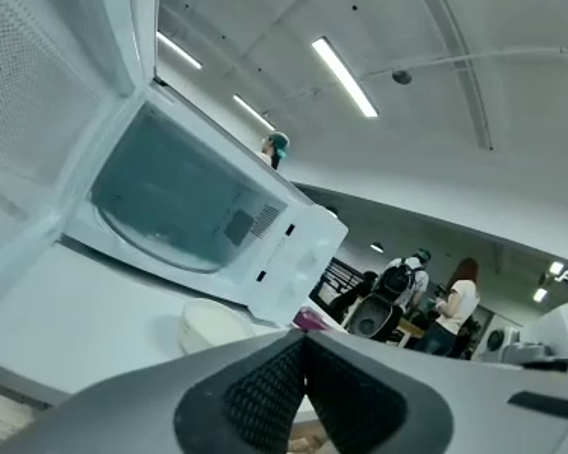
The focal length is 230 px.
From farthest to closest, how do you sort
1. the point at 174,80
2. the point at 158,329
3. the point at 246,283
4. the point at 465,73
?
the point at 174,80
the point at 465,73
the point at 246,283
the point at 158,329

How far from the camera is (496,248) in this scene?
10.535ft

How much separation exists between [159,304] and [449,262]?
480.3 centimetres

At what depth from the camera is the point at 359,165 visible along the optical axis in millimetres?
3969

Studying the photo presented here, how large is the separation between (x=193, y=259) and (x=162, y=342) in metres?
0.175

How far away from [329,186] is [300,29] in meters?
2.780

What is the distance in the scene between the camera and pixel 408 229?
13.562 ft

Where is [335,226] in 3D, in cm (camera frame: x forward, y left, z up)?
(43.0, -9.8, 0.1)

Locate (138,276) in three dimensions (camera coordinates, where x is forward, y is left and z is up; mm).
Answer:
(316, 220, -76)

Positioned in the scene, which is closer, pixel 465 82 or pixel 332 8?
pixel 465 82

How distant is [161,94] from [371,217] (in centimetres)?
486.2

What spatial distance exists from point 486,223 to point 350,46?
3.088 m

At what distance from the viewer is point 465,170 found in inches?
105.29

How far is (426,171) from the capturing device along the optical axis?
308.9 centimetres

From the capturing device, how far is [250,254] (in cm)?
41.9

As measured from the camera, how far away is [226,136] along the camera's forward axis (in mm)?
310

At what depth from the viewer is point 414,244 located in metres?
4.025

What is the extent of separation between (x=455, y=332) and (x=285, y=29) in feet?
14.637

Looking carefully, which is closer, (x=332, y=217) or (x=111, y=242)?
(x=111, y=242)

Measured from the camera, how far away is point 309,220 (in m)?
0.415

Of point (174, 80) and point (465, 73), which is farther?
point (174, 80)

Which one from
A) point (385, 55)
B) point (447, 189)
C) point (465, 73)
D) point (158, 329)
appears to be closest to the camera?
point (158, 329)

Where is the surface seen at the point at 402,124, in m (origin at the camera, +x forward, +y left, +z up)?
(3.343, -1.983, 1.730)
